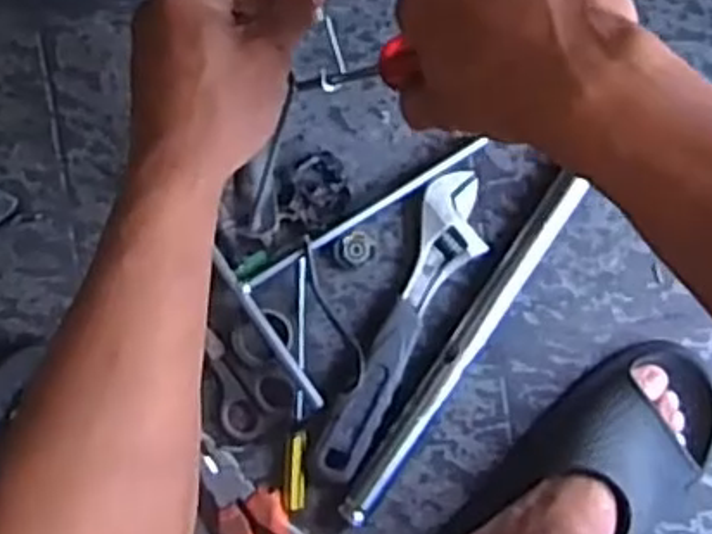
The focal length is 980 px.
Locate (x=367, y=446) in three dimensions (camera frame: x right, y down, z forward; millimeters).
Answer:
(8, 130, 707)

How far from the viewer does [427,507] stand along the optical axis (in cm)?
73.0

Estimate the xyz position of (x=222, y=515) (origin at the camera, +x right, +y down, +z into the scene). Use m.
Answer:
(-0.094, 0.174, 0.689)

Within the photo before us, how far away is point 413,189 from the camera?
0.72 metres

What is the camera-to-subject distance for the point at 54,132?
69.5 cm

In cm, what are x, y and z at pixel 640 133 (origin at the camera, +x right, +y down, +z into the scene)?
(10.1, -4.7, 34.3)

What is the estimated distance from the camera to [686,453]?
71.6cm

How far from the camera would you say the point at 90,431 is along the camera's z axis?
38.3cm

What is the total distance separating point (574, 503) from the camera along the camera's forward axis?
0.66 meters

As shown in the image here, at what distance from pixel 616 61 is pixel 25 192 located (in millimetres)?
467

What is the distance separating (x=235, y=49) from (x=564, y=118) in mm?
163

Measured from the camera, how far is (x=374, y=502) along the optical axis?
2.311 feet

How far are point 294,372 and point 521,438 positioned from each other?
0.19m

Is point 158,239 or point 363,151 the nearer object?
point 158,239

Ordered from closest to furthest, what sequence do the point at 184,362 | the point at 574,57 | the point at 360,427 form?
the point at 574,57 → the point at 184,362 → the point at 360,427

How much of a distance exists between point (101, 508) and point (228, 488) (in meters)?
0.33

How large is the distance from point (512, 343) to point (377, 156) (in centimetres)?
17.4

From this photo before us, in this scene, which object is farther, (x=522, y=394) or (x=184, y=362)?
(x=522, y=394)

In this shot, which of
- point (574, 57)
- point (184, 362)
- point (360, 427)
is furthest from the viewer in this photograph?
point (360, 427)

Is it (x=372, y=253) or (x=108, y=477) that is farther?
(x=372, y=253)

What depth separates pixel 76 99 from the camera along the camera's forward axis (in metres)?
0.70

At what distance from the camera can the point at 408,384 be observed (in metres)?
0.71

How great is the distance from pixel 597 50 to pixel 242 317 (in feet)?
1.29
